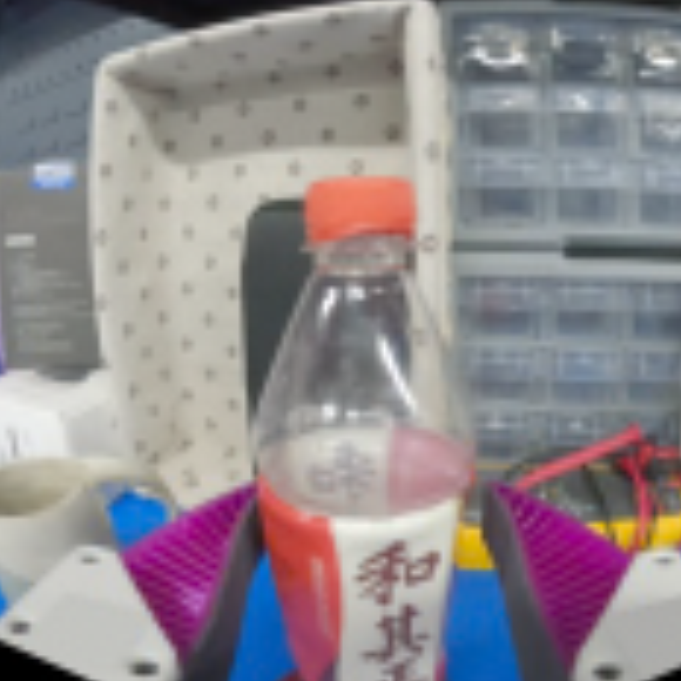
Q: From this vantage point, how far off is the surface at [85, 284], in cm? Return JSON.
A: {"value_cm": 41.5}
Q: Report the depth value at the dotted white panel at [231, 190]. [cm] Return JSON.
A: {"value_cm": 38.0}
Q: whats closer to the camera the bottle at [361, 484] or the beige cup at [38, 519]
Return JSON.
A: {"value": "bottle"}
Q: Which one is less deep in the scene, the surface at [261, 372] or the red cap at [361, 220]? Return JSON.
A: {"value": "red cap at [361, 220]"}
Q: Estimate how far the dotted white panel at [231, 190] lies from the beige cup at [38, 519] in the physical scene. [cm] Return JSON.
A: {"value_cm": 28.0}
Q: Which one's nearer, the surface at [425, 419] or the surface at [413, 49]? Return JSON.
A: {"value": "surface at [425, 419]"}
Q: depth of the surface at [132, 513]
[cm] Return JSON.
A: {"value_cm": 38.1}
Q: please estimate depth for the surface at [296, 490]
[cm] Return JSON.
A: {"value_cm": 12.6}
